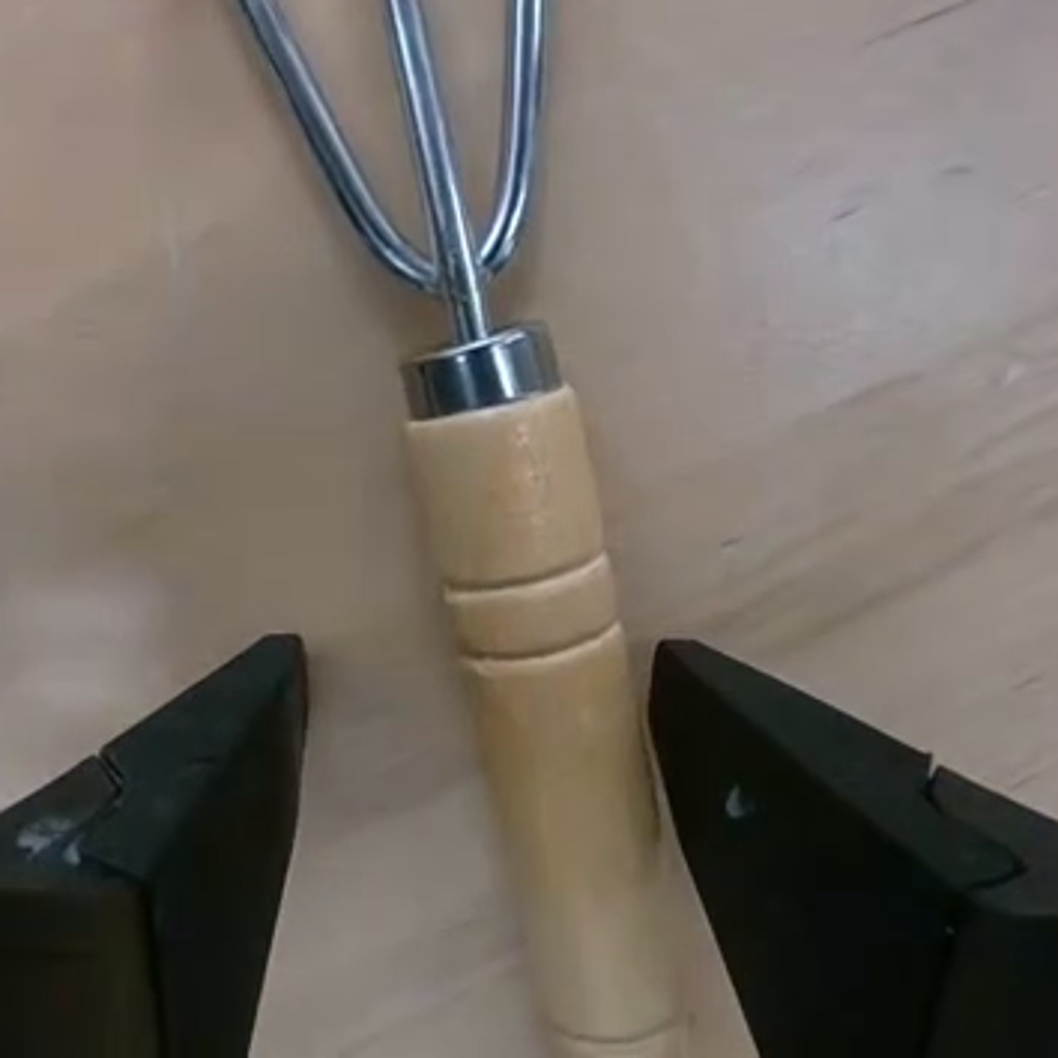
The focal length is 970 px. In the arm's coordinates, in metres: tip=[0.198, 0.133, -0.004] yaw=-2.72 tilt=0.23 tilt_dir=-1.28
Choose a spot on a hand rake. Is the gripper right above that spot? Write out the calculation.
Hand rake: at (512, 551)
Where the gripper would land: (482, 696)
Gap right in the picture ≈ 0.001 m
Gap up in the picture ≈ 0.018 m
Picture right, in the arm's axes = (cos(yaw), sin(yaw)) = (cos(-2.72), sin(-2.72)) = (-0.912, -0.409)
Picture up, in the arm's axes = (-sin(yaw), cos(yaw)) = (0.409, -0.912)
Move = gap right · picture right + gap up · picture up = 0.001 · (-0.912, -0.409) + 0.018 · (0.409, -0.912) = (0.006, -0.017) m
Target = tip + move = (0.198, 0.133) + (0.006, -0.017) = (0.204, 0.116) m
Length of the move = √(0.006² + (-0.017)²) = 0.018 m
Lined up (within 0.02 m)? 0.018 < 0.02, so yes
